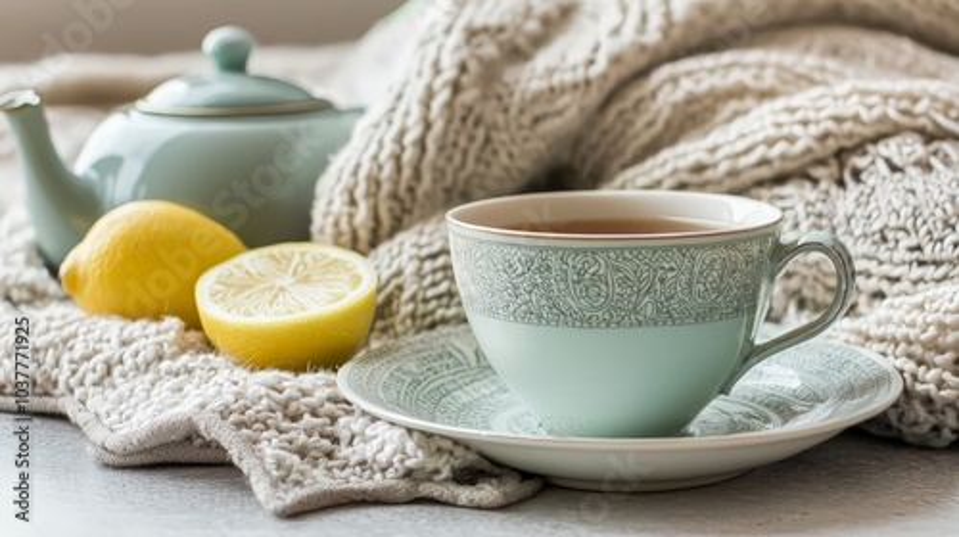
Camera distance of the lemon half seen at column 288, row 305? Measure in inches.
25.6
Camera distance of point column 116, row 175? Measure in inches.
28.4
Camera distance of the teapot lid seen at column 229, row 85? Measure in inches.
28.9
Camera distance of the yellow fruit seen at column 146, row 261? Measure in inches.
26.4
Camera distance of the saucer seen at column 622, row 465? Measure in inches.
21.7
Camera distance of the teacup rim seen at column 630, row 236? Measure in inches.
21.8
